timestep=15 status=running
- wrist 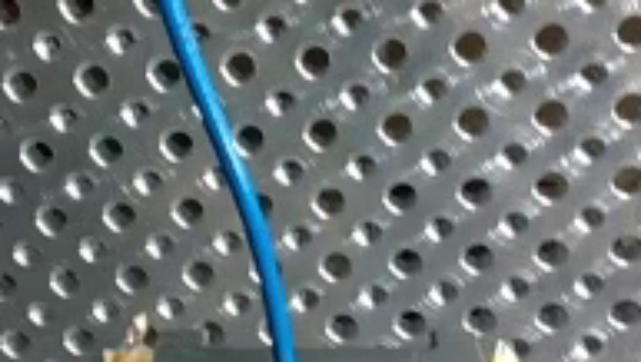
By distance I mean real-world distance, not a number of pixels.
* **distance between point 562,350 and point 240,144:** 110 millimeters.
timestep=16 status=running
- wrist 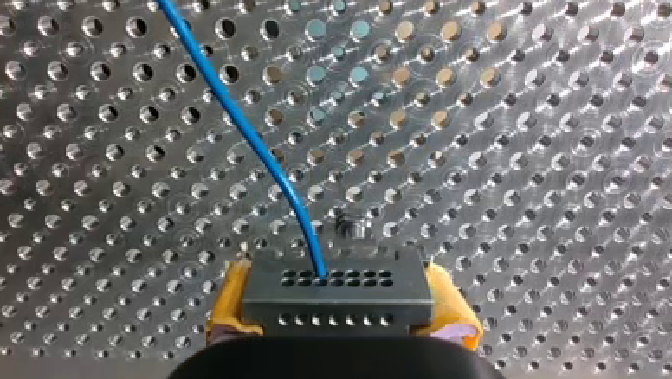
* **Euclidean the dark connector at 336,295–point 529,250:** 201 millimeters.
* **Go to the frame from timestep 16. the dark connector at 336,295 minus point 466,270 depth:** -177 millimeters.
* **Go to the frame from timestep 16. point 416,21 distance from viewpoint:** 235 millimeters.
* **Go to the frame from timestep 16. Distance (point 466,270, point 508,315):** 41 millimeters.
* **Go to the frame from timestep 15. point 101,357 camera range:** 301 millimeters.
